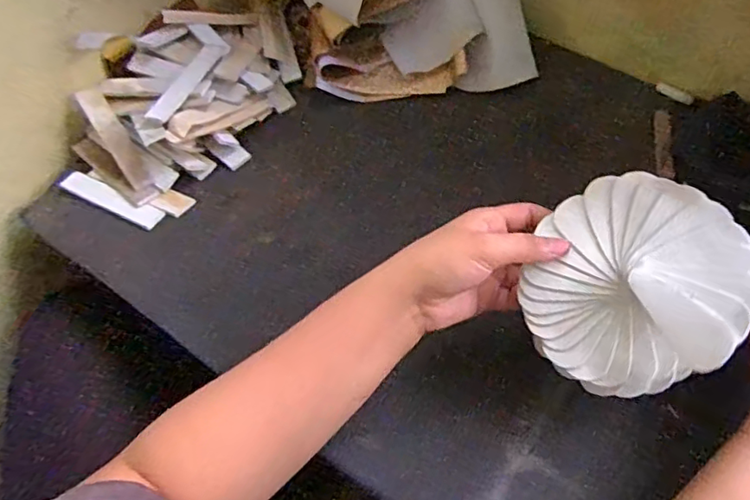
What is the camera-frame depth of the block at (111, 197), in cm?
50.3
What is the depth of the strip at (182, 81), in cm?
51.9
